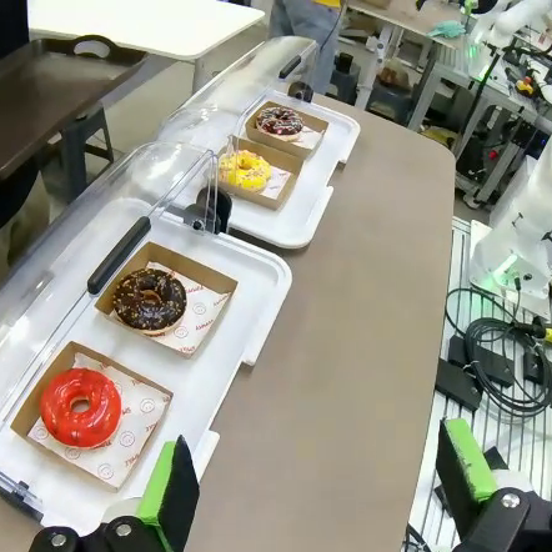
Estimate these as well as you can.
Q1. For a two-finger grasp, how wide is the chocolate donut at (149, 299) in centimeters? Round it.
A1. approximately 9 cm

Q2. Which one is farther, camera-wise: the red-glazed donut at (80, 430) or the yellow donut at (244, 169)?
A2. the yellow donut

